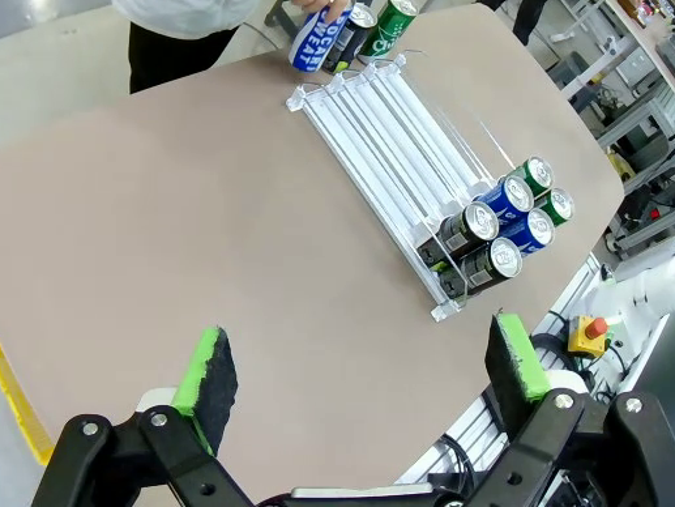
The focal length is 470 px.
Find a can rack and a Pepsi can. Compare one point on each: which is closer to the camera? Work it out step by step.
Can rack: pixel (410, 163), depth ≈ 72.3 cm
Pepsi can: pixel (315, 39), depth ≈ 60.4 cm
Compare the depths: 60.4 < 72.3
Closer: Pepsi can
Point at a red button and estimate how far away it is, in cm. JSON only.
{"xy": [596, 329], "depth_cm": 82.8}
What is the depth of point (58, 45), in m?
1.550
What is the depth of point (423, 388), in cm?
58.2
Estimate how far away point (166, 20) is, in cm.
72.6
